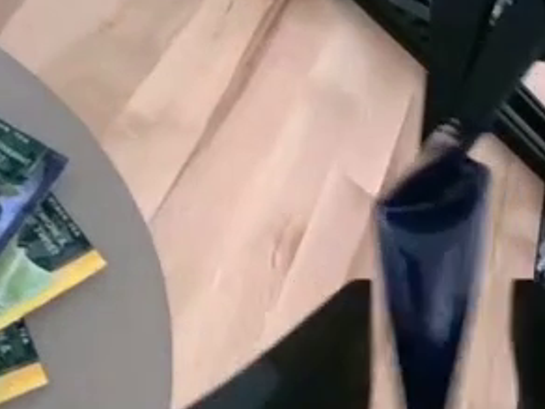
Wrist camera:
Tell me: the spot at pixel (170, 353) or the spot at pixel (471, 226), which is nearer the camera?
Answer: the spot at pixel (471, 226)
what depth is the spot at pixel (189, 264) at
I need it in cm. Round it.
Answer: ~37 cm
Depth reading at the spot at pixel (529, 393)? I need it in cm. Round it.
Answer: ~9 cm
